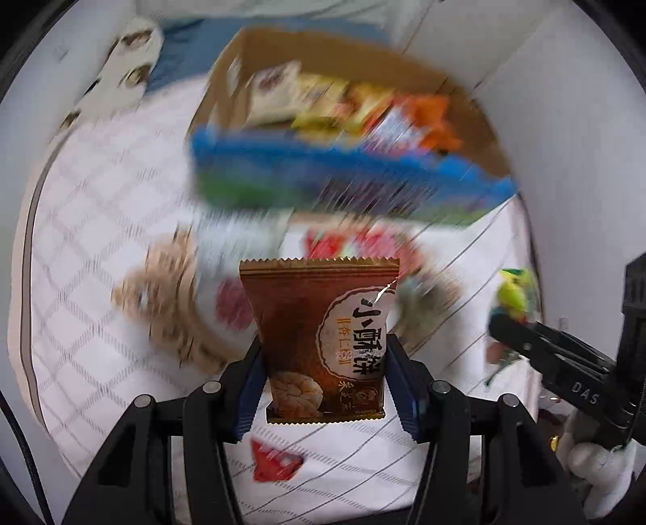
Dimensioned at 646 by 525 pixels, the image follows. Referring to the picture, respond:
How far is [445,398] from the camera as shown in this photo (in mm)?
66

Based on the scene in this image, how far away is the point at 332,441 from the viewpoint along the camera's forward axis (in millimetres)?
238

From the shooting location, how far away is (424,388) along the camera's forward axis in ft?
0.245

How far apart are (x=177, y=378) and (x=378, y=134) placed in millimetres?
364

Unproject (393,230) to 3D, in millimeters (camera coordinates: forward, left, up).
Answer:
(282, -80, 50)

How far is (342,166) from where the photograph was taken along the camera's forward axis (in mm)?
173

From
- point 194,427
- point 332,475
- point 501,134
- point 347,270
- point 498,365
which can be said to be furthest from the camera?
point 501,134

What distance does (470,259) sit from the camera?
29.9 centimetres

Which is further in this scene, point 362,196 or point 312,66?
point 312,66

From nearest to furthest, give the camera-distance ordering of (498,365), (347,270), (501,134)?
(347,270), (498,365), (501,134)

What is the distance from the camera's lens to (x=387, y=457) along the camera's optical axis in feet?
0.830

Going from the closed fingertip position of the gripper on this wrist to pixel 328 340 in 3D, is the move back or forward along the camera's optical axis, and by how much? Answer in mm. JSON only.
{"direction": "back", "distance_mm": 31}

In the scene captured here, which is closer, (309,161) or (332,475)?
(309,161)

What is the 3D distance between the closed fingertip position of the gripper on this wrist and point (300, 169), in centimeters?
12.1

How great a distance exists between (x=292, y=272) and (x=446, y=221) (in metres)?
0.254

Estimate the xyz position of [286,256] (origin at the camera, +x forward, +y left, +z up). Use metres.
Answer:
(0.243, 0.038, 0.017)

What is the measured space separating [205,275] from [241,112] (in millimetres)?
221

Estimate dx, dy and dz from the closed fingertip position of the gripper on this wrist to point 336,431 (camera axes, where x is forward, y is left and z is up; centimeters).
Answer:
(10.9, -1.4, -14.3)

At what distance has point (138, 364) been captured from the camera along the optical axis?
0.202 meters

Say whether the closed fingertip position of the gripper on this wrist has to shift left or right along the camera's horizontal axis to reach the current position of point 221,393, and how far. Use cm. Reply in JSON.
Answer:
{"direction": "left", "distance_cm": 3.4}

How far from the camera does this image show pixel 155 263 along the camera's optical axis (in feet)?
0.661

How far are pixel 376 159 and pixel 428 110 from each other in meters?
0.242

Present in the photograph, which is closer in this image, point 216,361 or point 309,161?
point 309,161

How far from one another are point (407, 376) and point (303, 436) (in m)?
0.212

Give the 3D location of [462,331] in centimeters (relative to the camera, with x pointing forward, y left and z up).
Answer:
(28.1, -17.8, -7.5)

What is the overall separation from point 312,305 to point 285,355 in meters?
0.026

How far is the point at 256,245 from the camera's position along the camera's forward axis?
23.0 centimetres
